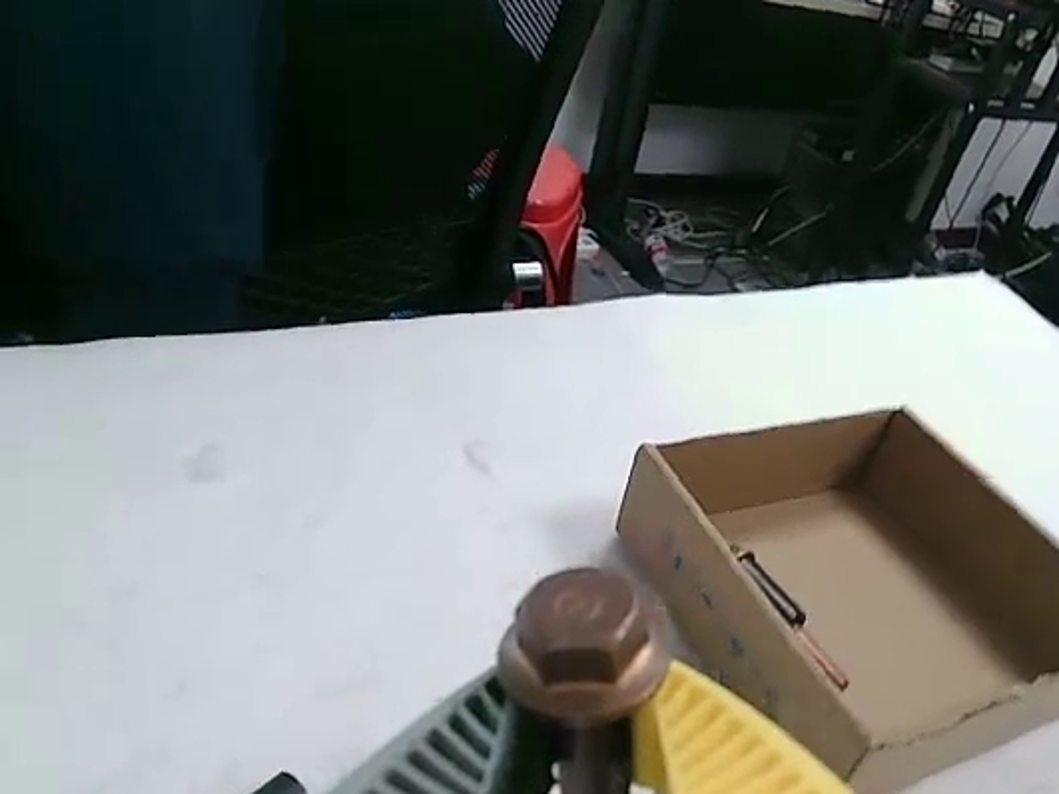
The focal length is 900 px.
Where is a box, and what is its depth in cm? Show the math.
Position in the image: (685, 567)
Endpoints: (684, 440), (1038, 726)
Apparent size = sqrt((1038 - 684)^2 + (726 - 440)^2) = 455 px
Real size: about 17.7 cm
Distance = focal length * real size / apparent size = 900 * 17.7 / 455 = 35.0 cm
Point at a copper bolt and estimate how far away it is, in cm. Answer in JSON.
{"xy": [579, 647], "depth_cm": 11.2}
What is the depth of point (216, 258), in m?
0.483
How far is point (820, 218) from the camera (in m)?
2.553
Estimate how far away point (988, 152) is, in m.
2.760
